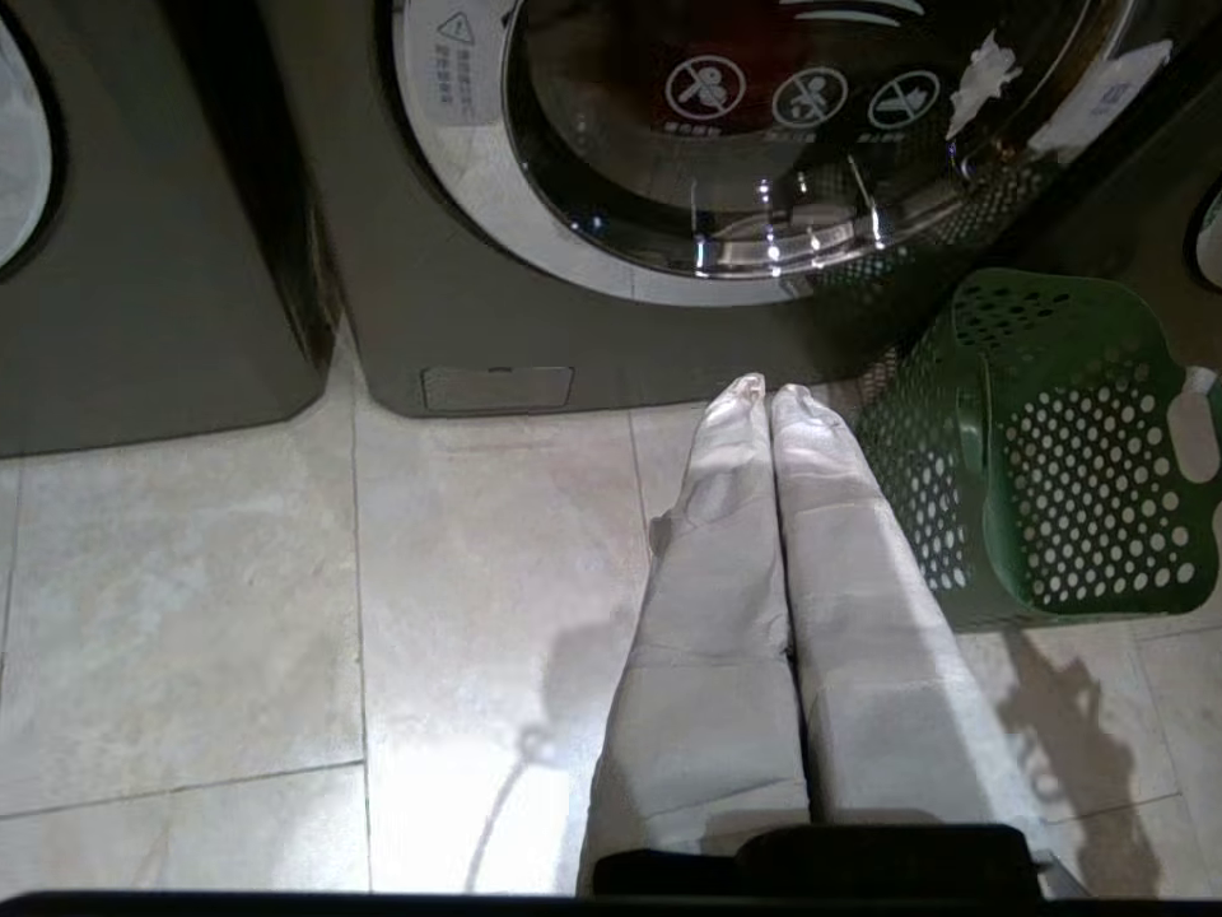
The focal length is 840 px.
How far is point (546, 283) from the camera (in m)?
0.757
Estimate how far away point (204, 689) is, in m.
0.866
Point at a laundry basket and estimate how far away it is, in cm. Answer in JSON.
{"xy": [1016, 434], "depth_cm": 112.3}
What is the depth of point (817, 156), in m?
0.668
